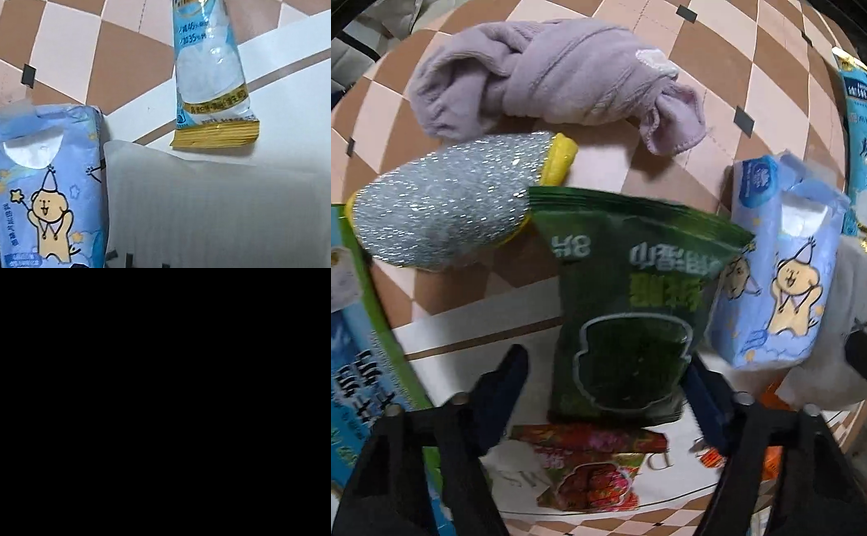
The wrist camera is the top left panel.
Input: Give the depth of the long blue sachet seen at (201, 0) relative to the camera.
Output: About 5.0 inches.
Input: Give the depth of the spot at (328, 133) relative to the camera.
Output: About 5.1 inches.
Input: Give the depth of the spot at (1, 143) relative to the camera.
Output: About 5.7 inches.
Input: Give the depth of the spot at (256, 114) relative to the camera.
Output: About 5.5 inches.
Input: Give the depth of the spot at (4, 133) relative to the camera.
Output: About 5.7 inches.
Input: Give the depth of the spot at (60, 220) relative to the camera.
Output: About 5.4 inches.
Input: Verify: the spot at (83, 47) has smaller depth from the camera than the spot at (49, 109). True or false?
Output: False.
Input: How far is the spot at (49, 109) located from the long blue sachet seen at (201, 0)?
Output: About 3.5 inches.
